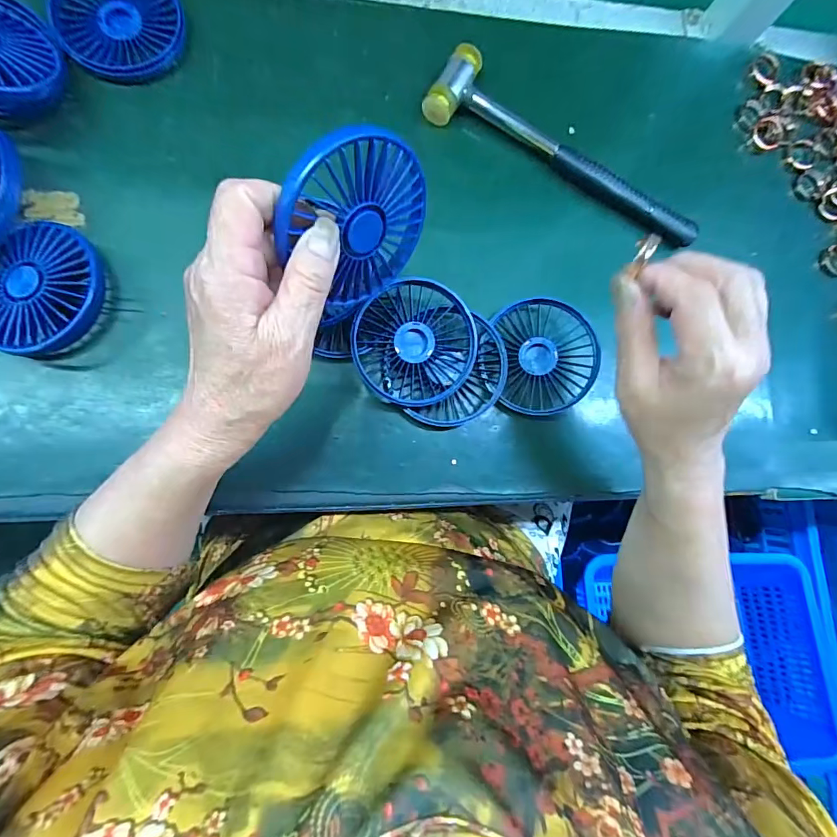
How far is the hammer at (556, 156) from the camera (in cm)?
37.9
